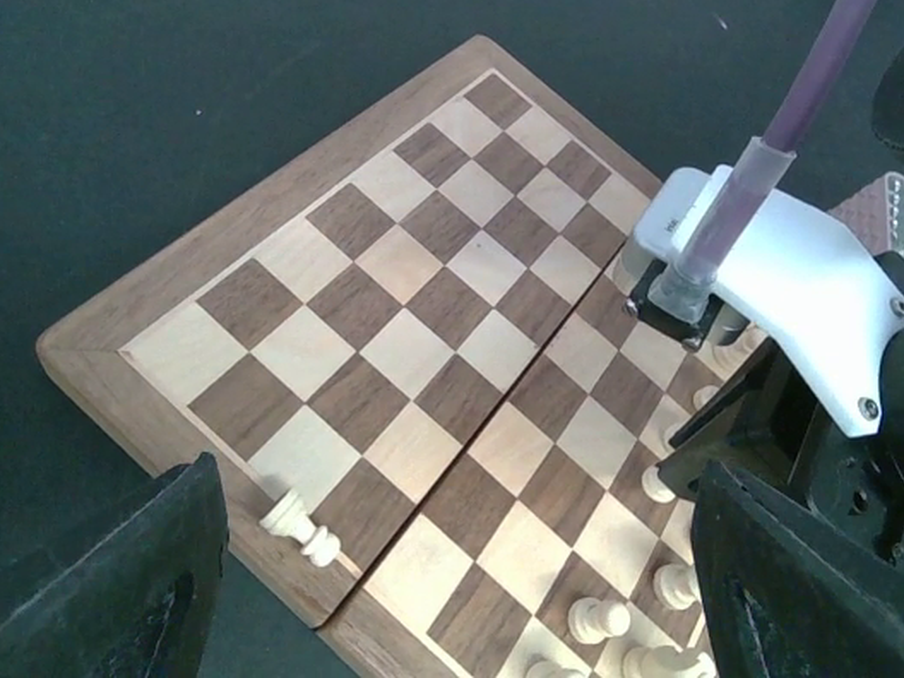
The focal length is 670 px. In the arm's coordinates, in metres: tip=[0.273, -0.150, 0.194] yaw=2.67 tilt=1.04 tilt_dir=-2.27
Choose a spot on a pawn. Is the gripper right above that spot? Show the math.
Pawn: pixel (286, 523)
Where the gripper would land: (294, 606)
Gap right in the image ≈ -0.007 m
Gap up in the image ≈ 0.025 m
Image right, in the arm's axes = (cos(yaw), sin(yaw)) = (cos(2.67), sin(2.67)) = (-0.891, 0.454)
Image up, in the arm's axes = (-sin(yaw), cos(yaw)) = (-0.454, -0.891)
Move = gap right × image right + gap up × image up = -0.007 × (-0.891, 0.454) + 0.025 × (-0.454, -0.891) = (-0.005, -0.025) m
Goal = tip + move = (0.273, -0.150) + (-0.005, -0.025) = (0.268, -0.175) m
Distance to move = √((-0.005)² + (-0.025)²) = 0.025 m
Lined up (within 0.02 m)? 0.025 ≥ 0.02, so no
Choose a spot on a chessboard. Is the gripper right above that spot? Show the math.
Chessboard: pixel (331, 339)
Where the gripper would land: (294, 606)
Gap right in the image ≈ 0.001 m
Gap up in the image ≈ 0.098 m
Image right, in the arm's axes = (cos(yaw), sin(yaw)) = (cos(2.67), sin(2.67)) = (-0.891, 0.454)
Image up, in the arm's axes = (-sin(yaw), cos(yaw)) = (-0.454, -0.891)
Move = gap right × image right + gap up × image up = 0.001 × (-0.891, 0.454) + 0.098 × (-0.454, -0.891) = (-0.045, -0.087) m
Goal = tip + move = (0.273, -0.150) + (-0.045, -0.087) = (0.228, -0.237) m
Distance to move = √((-0.045)² + (-0.087)²) = 0.098 m
Lined up (within 0.02 m)? 0.098 ≥ 0.02, so no
